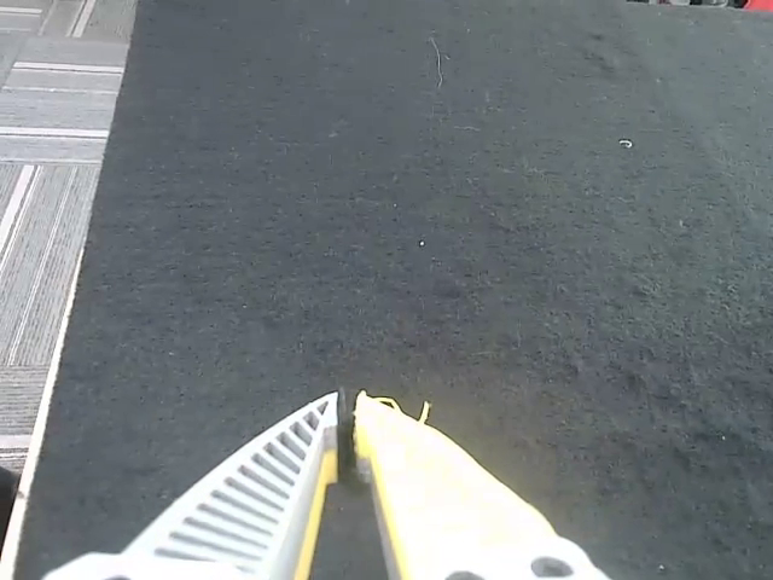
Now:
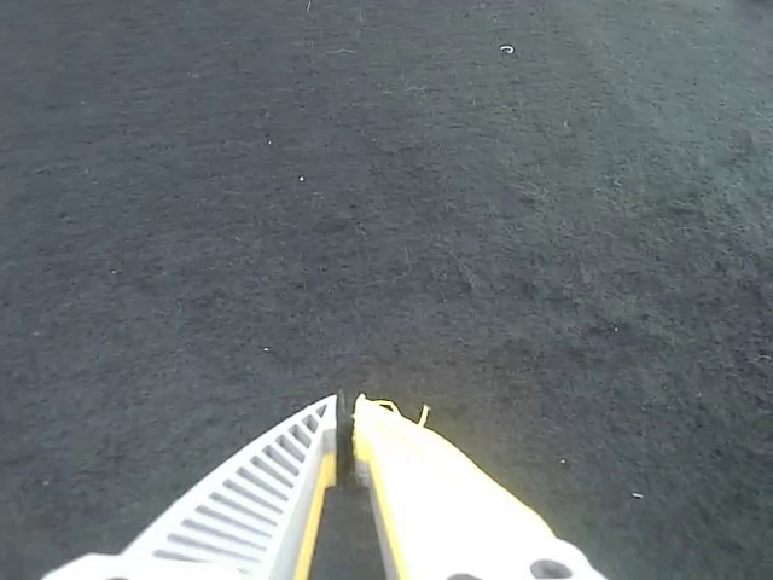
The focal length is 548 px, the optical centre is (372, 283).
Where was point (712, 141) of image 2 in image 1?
out of view
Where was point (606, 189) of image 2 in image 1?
[720, 293]
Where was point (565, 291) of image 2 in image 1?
[673, 390]
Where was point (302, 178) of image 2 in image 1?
[422, 242]
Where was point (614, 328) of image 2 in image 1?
[722, 436]
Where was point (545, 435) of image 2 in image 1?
[645, 537]
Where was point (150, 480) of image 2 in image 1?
hidden
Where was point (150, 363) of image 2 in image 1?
[268, 398]
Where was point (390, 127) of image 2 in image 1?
[509, 204]
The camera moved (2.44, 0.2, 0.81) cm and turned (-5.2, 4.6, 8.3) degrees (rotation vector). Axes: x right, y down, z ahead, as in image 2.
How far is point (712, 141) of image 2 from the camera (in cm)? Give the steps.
In image 1: out of view, so can't triangulate
Depth by eye ~ 24.1 cm
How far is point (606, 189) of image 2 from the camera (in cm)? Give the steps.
In image 1: (720, 293)
Lens distortion: small
With the camera's turn undone = (720, 293) rotated by (5.2, -4.6, -8.3) degrees = (658, 199)
Shift in x = 658 - 606 = 52 px
Pixels from centre = 658 - 372 = 286 px
Depth = (focal length * move right - pixels from centre * move ahead) / shift = (548 * 2.44 - 286 * 0.81) / 52 = (1337.12 - 231.66) / 52 = 1105.46 / 52 = 21.3 cm
